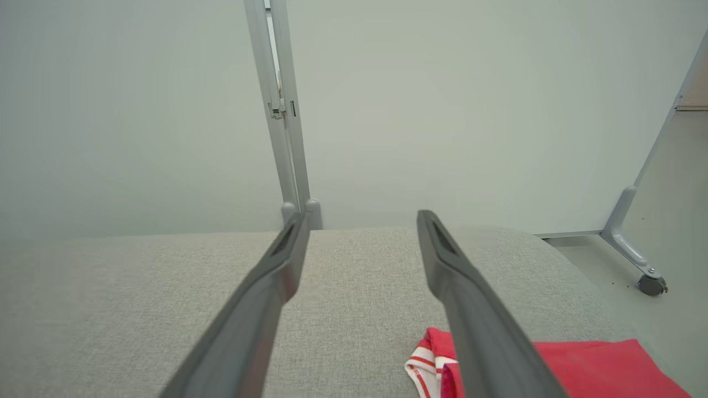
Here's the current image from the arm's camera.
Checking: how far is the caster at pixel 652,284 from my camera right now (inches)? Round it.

27 inches

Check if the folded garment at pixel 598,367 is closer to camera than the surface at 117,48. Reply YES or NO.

YES

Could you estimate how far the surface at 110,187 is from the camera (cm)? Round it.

67 centimeters

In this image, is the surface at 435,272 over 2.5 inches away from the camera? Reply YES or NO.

YES

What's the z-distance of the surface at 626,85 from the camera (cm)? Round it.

61 centimeters

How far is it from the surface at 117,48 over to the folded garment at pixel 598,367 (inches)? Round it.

34 inches

